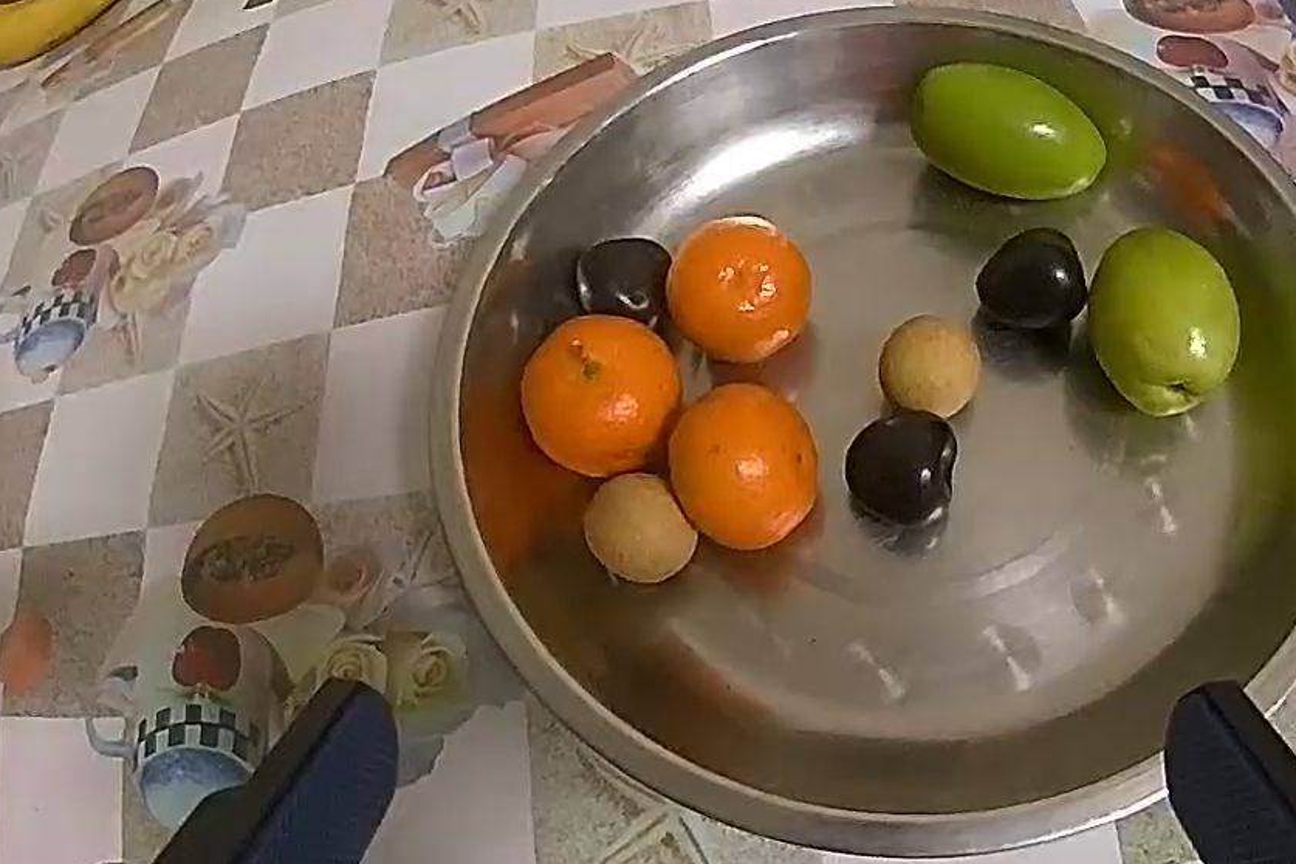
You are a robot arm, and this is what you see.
Would placing the dark fruit seen at [903, 457] require more free space than placing the steel bowl seen at [973, 682]?

no

If the steel bowl seen at [973, 682] were tagged 'small' and the dark fruit seen at [903, 457] tagged 'large', would the tags be wrong?

yes

If you read the photo like a line of Hebrew text, does the steel bowl seen at [973, 682] come after or before the middle?

before

Would the dark fruit seen at [903, 457] sit on the right once the photo is rotated through 180 degrees?

no

Is it true that the dark fruit seen at [903, 457] is anywhere but the left half of the image?

yes

